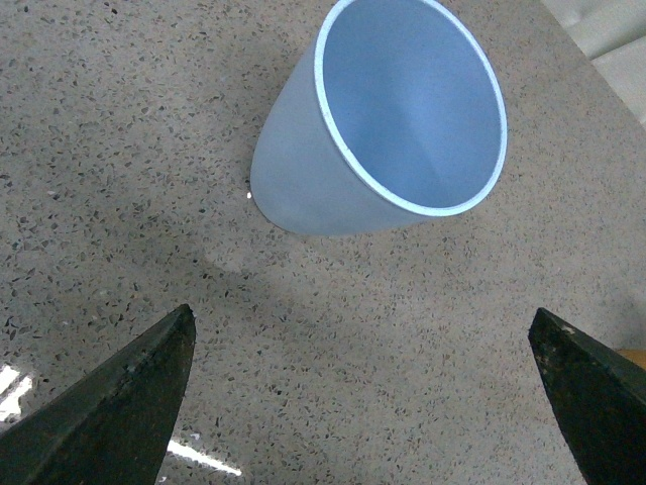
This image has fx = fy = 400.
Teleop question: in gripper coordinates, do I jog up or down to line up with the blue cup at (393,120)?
up
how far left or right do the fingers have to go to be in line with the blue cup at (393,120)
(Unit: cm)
2.2 centimetres to the right
